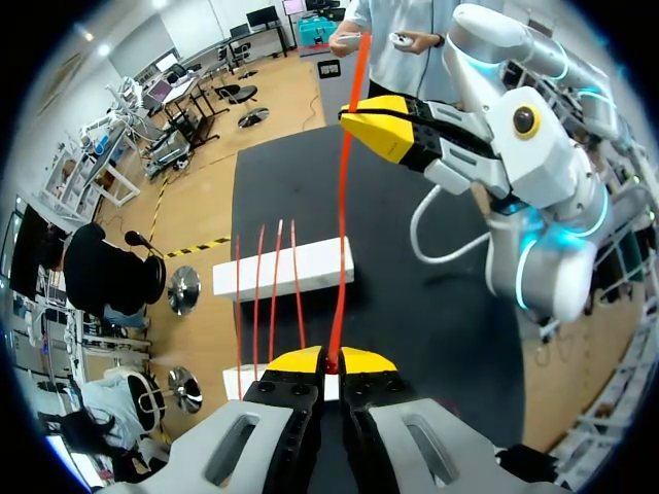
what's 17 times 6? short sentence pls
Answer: 17 times 6 is 102.
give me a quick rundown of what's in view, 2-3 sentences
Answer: A dark table has white blocks on it with several thin red strips laid across them, and a white robot arm reaches in from the right. A red strip stretches between that arm's yellow-tipped gripper and the yellow-tipped gripper at the bottom of the view. Around the table is a lab with desks, chairs, equipment and a few people.
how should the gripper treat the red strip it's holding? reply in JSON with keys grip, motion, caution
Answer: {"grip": "light but firm pinch", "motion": "slow, coordinated with the other arm", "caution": "avoid pulling it too tight or letting it snag"}
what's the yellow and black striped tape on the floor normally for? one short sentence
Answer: It marks hazard areas or boundaries so people take care around them.
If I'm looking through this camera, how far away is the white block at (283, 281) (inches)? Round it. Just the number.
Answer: 15
